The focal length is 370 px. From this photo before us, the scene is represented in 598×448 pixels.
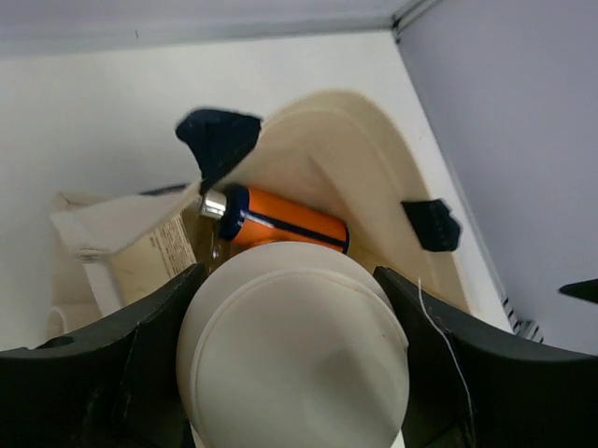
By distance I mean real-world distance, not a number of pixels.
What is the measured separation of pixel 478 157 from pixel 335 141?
24.88 inches

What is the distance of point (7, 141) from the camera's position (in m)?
0.314

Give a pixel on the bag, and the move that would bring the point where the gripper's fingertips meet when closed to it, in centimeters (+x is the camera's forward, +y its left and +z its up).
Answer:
[346,140], offset (9.3, -3.2, 7.7)

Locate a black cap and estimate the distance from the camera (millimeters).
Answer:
[234,212], 319 millimeters

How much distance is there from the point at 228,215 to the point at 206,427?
0.251 metres

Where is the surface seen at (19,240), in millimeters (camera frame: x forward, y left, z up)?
(306, 239, -11)

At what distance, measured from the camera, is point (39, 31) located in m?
0.338

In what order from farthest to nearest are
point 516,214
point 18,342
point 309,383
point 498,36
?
1. point 516,214
2. point 498,36
3. point 18,342
4. point 309,383

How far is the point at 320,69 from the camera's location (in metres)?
0.557

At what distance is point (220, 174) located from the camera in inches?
5.91

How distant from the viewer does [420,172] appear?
8.57 inches

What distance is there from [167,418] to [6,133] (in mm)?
338

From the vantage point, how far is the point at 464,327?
0.085 m

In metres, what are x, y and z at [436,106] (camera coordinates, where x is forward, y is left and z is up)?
(0.784, -0.295, 0.261)

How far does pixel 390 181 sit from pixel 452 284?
8.1cm

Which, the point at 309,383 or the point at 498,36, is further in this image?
the point at 498,36

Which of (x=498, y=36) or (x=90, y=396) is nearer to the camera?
(x=90, y=396)

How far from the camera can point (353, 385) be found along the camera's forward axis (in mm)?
84

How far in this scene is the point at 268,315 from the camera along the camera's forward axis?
85mm
